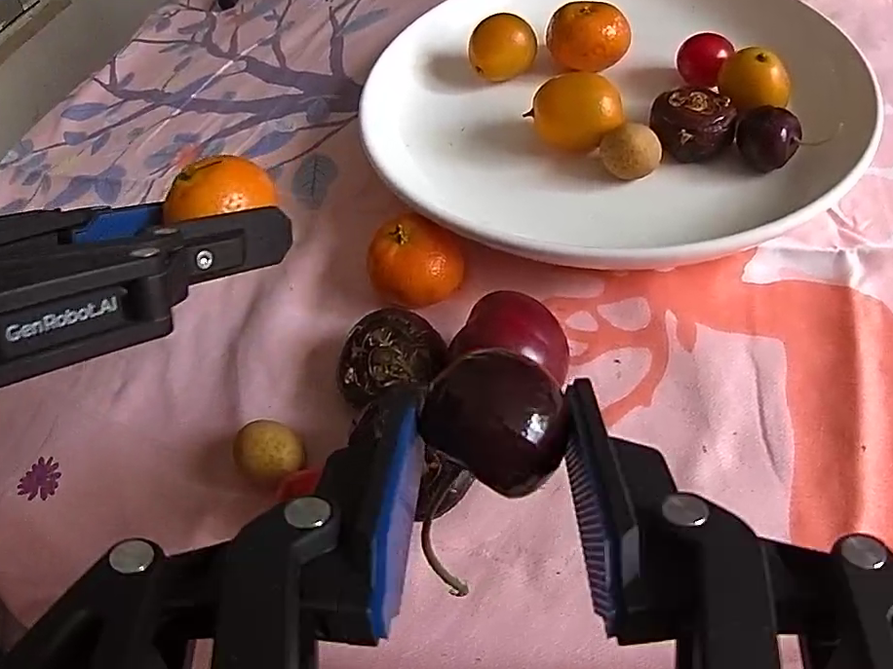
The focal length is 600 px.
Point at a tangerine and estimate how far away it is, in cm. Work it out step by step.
Location: (415, 261)
Edges: (370, 241), (460, 285)
Size in the image = sqrt((460 - 370)^2 + (285 - 241)^2) = 100 px
Actual size ≈ 3.9 cm
Depth = focal length * actual size / size in the image = 600 * 3.9 / 100 = 23.4 cm
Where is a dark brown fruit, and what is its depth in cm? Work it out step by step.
Location: (391, 358)
Edges: (338, 371), (439, 334)
Size in the image = sqrt((439 - 338)^2 + (371 - 334)^2) = 108 px
Actual size ≈ 3.8 cm
Depth = focal length * actual size / size in the image = 600 * 3.8 / 108 = 21.1 cm
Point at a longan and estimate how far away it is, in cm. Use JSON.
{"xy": [269, 451], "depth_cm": 18.2}
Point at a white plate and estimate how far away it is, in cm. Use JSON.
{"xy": [469, 188], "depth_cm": 27.0}
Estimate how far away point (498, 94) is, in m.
0.317
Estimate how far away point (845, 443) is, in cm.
16.7
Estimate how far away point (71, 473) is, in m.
0.199
